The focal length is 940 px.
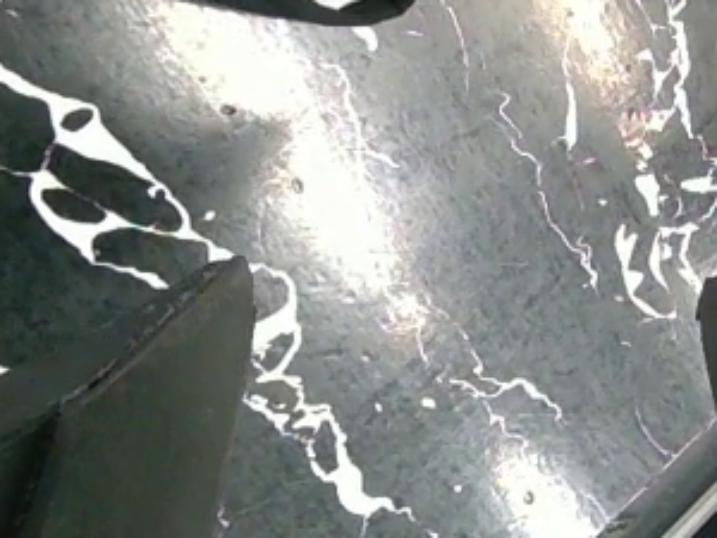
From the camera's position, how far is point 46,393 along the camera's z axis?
0.317 ft

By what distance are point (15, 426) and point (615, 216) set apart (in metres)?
0.220

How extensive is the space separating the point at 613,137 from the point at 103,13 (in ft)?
0.478

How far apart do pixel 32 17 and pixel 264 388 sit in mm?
105

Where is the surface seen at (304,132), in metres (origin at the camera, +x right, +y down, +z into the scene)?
(-0.013, -0.034, 0.236)

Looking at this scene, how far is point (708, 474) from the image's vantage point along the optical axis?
31.9 cm

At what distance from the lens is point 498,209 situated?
0.859 feet

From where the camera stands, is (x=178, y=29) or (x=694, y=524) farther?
(x=694, y=524)

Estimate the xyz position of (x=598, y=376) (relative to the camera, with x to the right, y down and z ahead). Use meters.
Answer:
(0.075, 0.034, 0.290)

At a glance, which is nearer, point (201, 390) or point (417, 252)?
point (201, 390)

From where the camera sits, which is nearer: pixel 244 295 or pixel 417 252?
pixel 244 295

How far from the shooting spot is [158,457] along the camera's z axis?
11.2 centimetres

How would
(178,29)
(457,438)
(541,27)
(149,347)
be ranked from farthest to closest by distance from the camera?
(457,438), (541,27), (178,29), (149,347)

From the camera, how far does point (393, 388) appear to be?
264 millimetres

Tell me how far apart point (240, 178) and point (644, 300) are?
136mm

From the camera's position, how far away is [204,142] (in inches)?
8.98

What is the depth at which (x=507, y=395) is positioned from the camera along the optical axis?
0.279m

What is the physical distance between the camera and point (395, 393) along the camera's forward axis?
0.264 m

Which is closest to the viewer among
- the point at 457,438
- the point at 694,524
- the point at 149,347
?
the point at 149,347

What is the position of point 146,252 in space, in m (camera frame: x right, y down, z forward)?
(-0.049, -0.004, 0.230)

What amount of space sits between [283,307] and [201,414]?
0.391ft

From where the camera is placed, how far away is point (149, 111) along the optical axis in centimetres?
22.2

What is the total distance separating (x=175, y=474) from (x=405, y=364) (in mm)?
150
